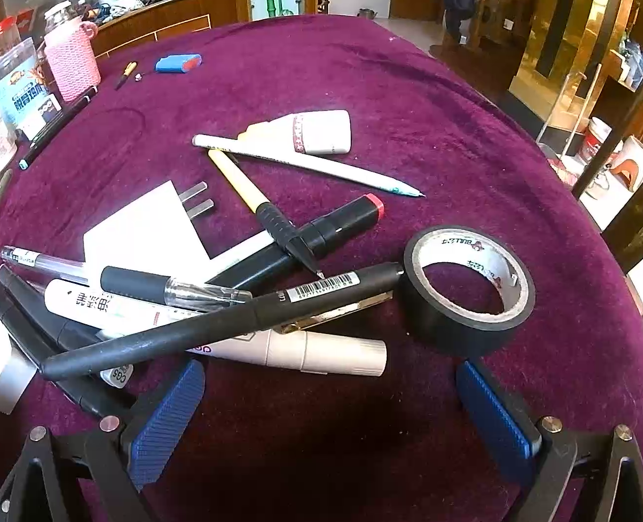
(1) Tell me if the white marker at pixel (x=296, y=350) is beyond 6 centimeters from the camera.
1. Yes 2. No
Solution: 1
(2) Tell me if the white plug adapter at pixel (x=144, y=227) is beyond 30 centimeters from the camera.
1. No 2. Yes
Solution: 1
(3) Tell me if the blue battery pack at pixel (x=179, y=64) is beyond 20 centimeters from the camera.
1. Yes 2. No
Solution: 1
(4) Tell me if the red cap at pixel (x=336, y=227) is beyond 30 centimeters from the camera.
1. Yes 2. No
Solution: 2
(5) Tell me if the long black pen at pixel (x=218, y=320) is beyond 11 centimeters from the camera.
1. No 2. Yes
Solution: 1
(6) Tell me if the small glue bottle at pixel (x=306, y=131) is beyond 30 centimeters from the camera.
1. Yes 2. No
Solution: 2
